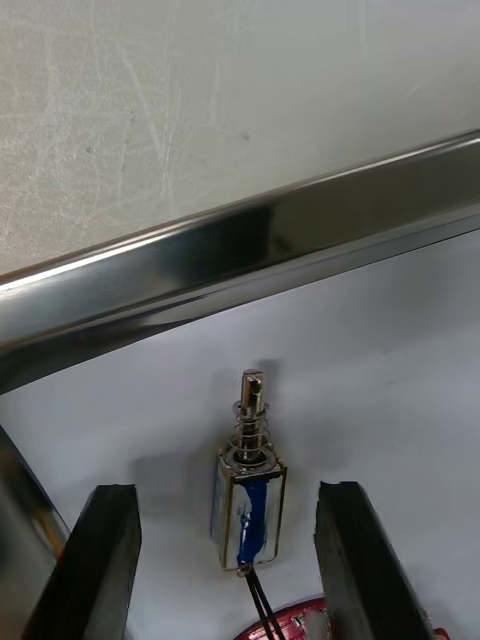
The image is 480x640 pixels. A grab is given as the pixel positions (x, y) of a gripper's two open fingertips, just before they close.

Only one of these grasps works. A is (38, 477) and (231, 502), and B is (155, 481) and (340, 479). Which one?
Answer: B

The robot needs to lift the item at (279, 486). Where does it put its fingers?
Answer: [[176, 457], [321, 465]]

